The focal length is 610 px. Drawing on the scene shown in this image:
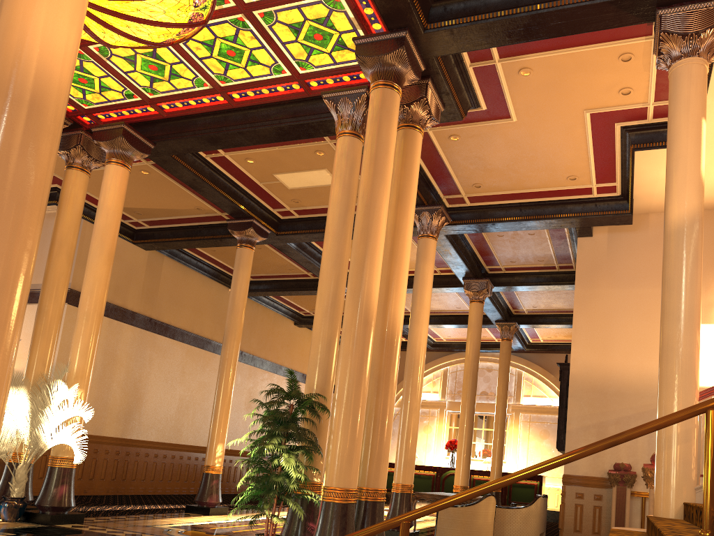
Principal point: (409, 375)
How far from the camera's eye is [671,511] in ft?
17.5

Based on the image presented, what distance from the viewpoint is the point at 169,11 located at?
6593 millimetres

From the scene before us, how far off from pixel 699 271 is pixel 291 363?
17.2 meters

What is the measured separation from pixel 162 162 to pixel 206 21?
3.65 meters

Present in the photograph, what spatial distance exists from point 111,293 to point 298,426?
9654 millimetres

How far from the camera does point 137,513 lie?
422 inches

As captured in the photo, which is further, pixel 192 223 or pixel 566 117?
pixel 192 223

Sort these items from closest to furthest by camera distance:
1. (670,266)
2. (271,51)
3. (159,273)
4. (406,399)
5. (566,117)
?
1. (670,266)
2. (271,51)
3. (566,117)
4. (406,399)
5. (159,273)

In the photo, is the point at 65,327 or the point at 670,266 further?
the point at 65,327

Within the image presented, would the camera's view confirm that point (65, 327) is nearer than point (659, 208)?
No

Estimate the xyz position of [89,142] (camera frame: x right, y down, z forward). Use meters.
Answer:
(-4.98, -3.65, 9.49)

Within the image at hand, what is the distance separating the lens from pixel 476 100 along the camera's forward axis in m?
8.25

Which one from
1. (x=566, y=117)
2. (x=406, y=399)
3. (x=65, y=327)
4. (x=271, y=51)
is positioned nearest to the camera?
(x=271, y=51)

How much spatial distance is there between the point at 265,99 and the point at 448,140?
278cm

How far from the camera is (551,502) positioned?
853 inches

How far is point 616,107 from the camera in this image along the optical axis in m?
8.15

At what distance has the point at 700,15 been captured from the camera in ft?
19.3

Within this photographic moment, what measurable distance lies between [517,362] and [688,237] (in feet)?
56.6

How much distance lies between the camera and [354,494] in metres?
6.18

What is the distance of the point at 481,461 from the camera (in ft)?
75.2

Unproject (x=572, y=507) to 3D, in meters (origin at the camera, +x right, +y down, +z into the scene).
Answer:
(3.06, 2.37, 10.93)

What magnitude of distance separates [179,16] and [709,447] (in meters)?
6.97

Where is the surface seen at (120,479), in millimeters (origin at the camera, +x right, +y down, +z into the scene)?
(-6709, 2456, 14369)
